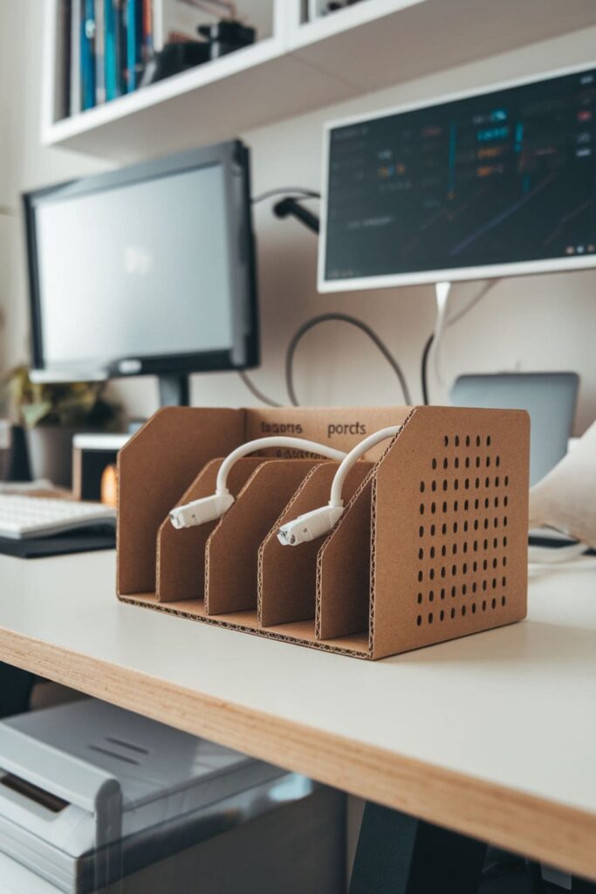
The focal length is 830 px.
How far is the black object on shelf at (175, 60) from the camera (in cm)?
147.7
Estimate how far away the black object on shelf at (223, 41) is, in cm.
142.3
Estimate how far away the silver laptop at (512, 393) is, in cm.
103.1
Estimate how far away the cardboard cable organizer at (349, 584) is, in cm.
62.2
